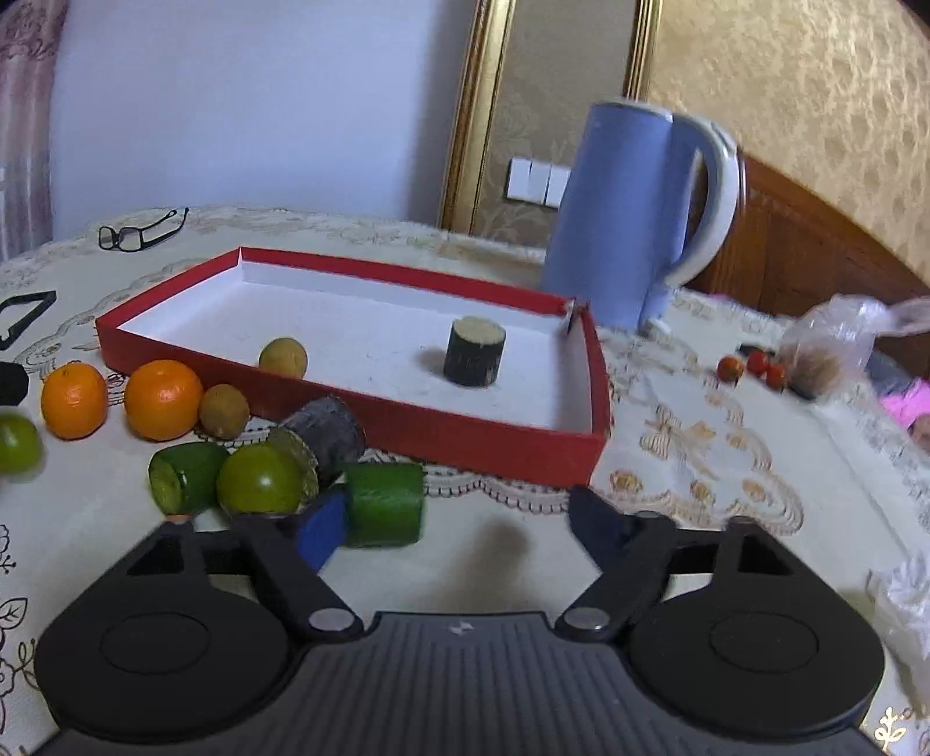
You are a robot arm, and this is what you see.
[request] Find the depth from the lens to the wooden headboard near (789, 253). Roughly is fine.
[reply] approx. 90 cm
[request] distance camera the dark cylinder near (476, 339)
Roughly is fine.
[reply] approx. 25 cm
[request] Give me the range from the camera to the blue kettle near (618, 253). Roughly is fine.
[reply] approx. 38 cm
